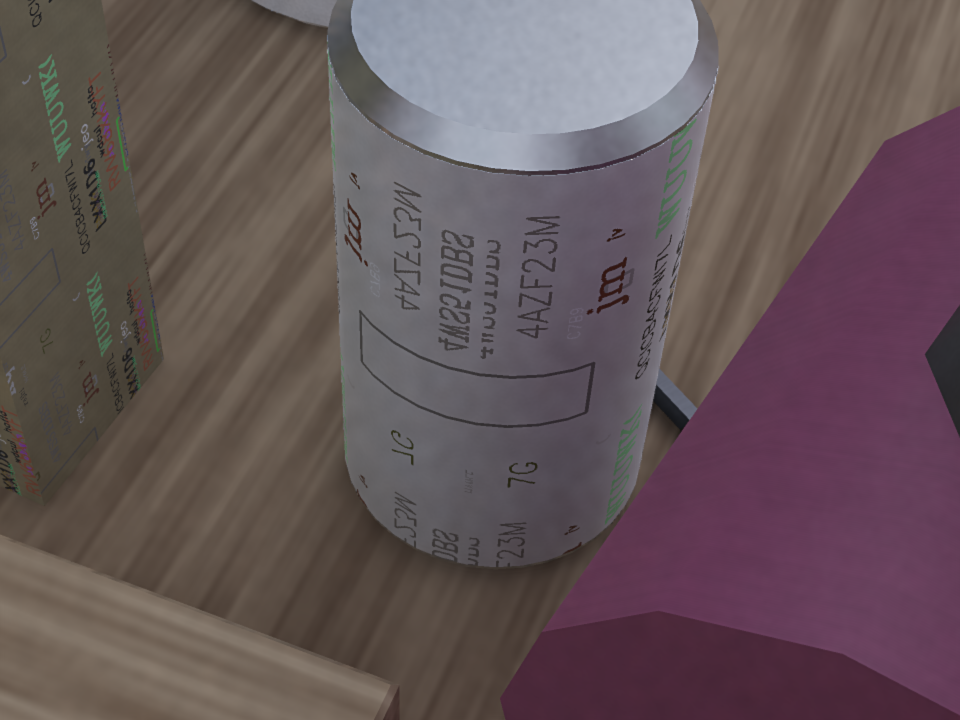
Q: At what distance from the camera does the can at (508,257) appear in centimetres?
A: 26.2 centimetres
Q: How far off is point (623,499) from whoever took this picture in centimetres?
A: 34.1 centimetres
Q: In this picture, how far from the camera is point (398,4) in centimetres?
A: 26.6 centimetres
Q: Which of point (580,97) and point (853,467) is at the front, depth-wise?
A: Point (853,467)
